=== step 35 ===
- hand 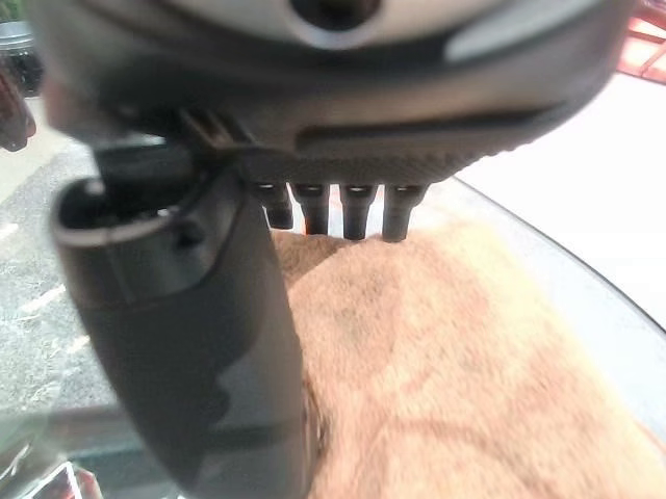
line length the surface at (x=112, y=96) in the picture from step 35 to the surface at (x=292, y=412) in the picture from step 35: 0.071m.
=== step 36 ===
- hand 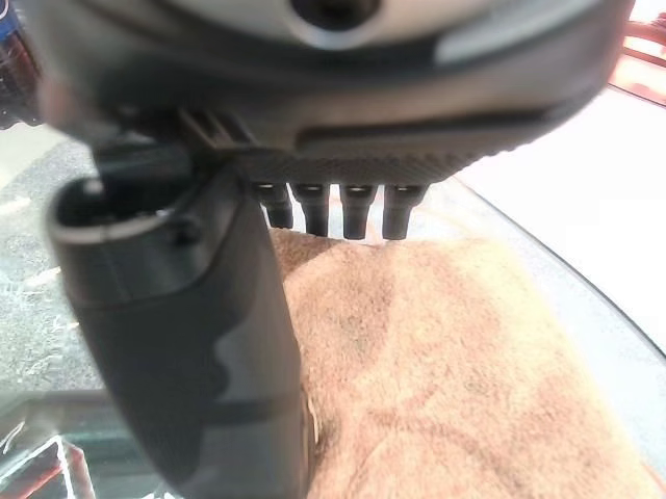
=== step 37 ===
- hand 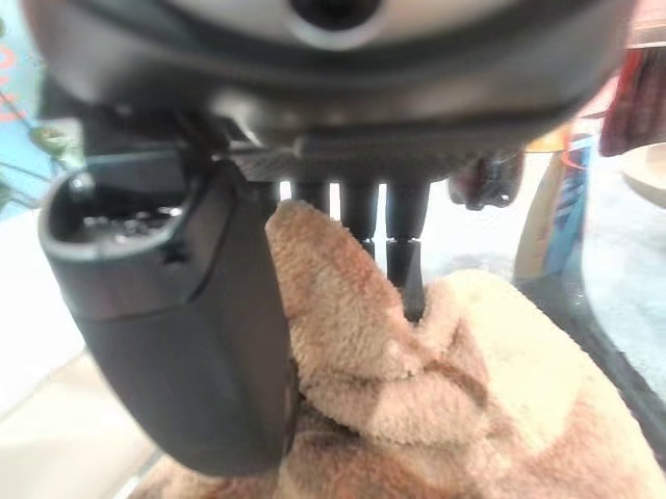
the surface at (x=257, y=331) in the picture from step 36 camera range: 0.068m.
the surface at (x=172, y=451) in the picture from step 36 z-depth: 0.069m.
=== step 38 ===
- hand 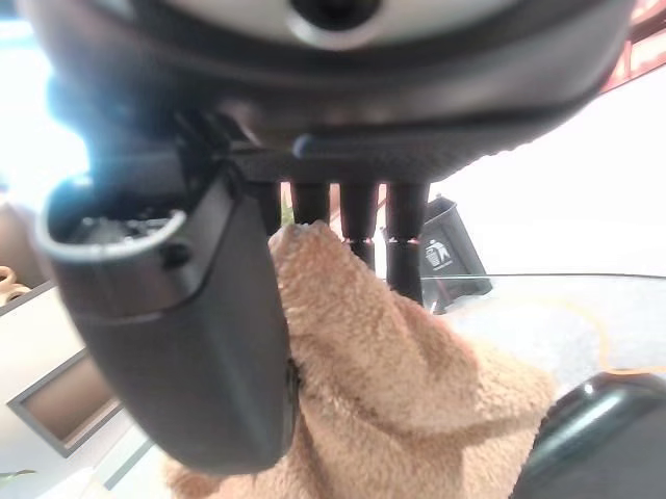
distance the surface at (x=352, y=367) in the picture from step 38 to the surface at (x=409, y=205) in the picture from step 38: 0.066m.
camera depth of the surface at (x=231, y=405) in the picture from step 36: 0.067m.
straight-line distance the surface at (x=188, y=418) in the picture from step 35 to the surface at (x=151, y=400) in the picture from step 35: 0.009m.
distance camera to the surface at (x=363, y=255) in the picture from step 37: 0.081m.
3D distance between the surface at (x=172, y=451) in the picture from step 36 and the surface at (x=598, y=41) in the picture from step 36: 0.109m.
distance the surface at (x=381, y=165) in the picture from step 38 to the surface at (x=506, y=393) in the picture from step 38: 0.070m.
